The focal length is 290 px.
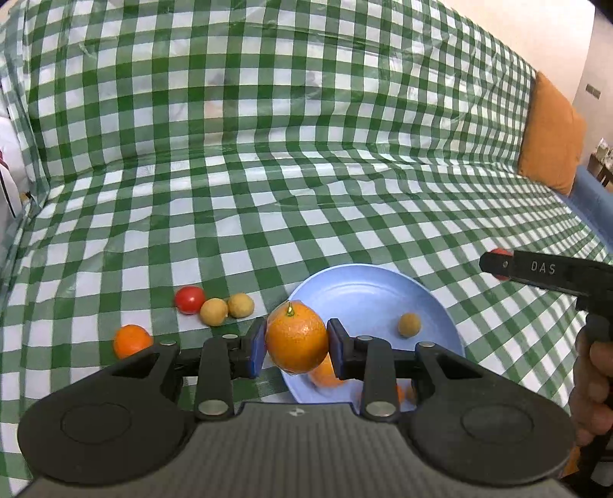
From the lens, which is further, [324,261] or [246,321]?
[324,261]

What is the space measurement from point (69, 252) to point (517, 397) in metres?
0.432

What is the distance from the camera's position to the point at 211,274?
319 mm

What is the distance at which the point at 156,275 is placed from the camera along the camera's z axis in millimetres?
301

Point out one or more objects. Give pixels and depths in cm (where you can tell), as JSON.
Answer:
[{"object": "red tomato", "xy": [190, 299], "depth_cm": 27.3}, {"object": "green-and-white checked cloth", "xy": [267, 172], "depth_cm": 46.5}, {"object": "light blue plate", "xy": [367, 295], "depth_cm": 32.5}, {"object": "orange cushion", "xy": [552, 134]}, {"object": "small yellow fruit", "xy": [409, 325], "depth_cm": 28.5}]

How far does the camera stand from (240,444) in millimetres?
48

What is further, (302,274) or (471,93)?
(471,93)

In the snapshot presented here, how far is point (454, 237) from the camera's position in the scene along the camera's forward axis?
1.445ft

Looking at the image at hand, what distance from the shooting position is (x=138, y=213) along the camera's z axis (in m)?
0.363

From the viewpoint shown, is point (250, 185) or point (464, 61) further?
point (464, 61)

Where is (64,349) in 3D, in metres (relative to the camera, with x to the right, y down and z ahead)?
(-0.242, 0.096, 0.207)

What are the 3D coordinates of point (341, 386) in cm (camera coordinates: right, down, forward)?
(3.9, 11.9, 23.9)

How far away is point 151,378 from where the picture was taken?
66 millimetres

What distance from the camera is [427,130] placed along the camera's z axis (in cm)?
61.2

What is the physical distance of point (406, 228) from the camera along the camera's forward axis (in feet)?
1.416

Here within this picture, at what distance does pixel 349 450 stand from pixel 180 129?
515mm

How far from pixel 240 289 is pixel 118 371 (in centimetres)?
24.5

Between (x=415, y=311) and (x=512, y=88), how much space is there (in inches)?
35.91
